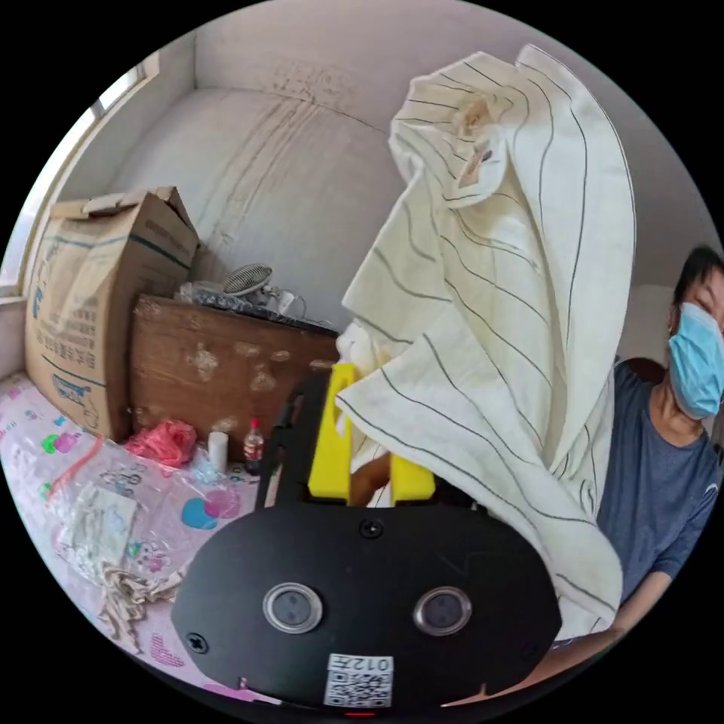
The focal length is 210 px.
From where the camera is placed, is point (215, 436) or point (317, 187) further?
point (317, 187)

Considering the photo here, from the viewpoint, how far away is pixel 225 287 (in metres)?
0.749

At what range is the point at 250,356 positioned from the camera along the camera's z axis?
71.6 centimetres

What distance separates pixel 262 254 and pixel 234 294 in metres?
0.599

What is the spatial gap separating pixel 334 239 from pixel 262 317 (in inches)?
34.10

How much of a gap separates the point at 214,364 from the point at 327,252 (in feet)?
3.247

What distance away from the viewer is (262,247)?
110.4cm

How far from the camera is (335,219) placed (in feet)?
3.932

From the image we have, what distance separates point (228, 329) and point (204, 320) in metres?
0.103

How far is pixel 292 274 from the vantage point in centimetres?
122.0

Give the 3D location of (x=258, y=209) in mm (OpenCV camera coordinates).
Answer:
(-686, -997, 1015)

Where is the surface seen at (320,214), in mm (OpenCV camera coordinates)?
(-300, -998, 1159)

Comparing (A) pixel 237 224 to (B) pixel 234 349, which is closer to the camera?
(B) pixel 234 349

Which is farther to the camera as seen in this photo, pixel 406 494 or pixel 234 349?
pixel 234 349

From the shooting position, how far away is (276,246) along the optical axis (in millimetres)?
1133

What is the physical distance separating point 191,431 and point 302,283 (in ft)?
3.409

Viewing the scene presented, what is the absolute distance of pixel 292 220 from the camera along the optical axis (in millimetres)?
1113

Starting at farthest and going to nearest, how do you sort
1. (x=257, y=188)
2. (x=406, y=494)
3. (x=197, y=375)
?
(x=257, y=188) → (x=197, y=375) → (x=406, y=494)

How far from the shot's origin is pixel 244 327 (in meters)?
0.683

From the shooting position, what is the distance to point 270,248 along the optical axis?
112.4 cm

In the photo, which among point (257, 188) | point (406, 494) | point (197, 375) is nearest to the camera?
point (406, 494)

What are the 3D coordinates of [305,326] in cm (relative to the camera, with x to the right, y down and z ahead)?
(-22.9, -15.3, 75.8)

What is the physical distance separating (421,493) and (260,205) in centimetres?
158.7
